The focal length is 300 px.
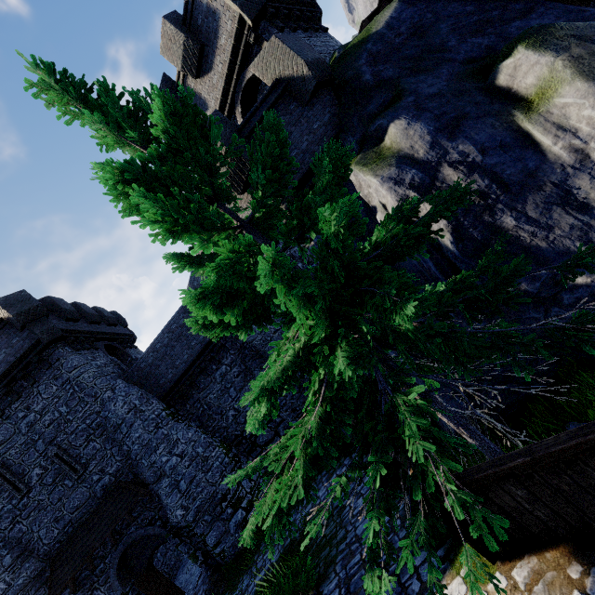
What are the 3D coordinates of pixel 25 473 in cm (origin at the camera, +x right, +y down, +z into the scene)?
(-1344, 871, 1470)

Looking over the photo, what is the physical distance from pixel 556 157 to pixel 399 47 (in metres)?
5.92

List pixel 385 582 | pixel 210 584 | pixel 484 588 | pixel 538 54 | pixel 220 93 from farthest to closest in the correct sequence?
1. pixel 210 584
2. pixel 220 93
3. pixel 538 54
4. pixel 484 588
5. pixel 385 582

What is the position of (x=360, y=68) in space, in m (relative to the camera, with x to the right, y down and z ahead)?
(1.91, -6.97, 9.05)

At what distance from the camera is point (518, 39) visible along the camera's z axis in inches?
252

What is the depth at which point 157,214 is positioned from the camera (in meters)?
4.04

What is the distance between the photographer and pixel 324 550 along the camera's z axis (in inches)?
307

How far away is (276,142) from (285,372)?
378 cm

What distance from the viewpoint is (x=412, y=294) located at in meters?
2.77

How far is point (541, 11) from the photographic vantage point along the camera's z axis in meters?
7.93

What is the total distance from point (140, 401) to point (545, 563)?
16.9 m

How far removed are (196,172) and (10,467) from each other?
747 inches

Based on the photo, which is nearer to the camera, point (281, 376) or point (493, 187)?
point (281, 376)

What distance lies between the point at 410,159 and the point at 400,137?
70 centimetres

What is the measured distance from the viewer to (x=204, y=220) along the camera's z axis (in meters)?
4.45

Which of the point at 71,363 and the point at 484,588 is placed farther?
the point at 71,363

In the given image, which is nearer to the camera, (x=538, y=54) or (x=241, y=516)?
(x=538, y=54)

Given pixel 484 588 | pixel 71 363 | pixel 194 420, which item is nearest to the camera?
pixel 484 588

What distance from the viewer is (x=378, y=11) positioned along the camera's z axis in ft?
40.3

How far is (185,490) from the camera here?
14539 millimetres

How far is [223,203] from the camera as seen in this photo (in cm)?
579

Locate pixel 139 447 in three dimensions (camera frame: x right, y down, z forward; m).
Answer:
(-7.95, 7.57, 15.01)

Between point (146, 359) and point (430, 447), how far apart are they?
59.3 feet
